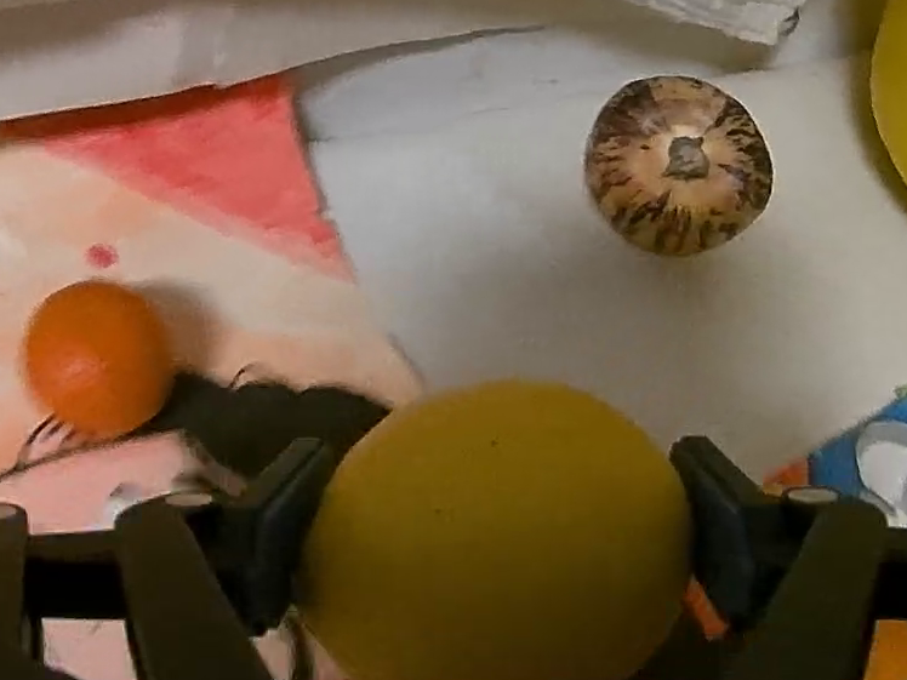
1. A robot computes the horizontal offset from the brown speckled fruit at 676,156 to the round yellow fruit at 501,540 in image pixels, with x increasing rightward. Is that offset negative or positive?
negative
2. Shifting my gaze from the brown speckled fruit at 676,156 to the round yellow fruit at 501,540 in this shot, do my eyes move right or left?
left
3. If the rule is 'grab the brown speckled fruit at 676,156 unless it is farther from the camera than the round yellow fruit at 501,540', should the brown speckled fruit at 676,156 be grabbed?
no
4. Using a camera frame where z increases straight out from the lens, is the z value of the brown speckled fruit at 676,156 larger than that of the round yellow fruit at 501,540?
yes
